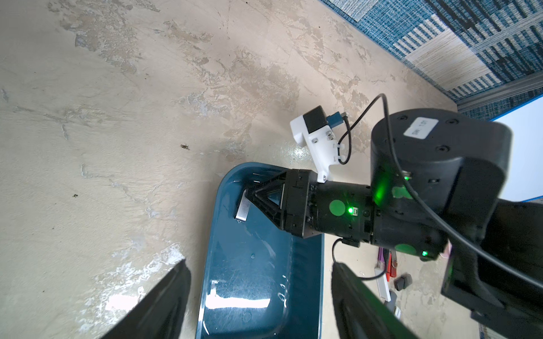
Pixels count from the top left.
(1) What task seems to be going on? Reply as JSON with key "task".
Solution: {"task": "picking up or placing a small pale object in a blue bin"}
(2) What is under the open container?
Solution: A pale, mottled surface
(3) whats the distance gripper tips -> the point at x=241, y=208
Solution: approximately 193mm
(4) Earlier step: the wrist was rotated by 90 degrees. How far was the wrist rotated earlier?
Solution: 90 degrees
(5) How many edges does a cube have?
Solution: A cube has twelve edges.
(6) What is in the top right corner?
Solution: It is a blue and white patterned surface that looks woven.
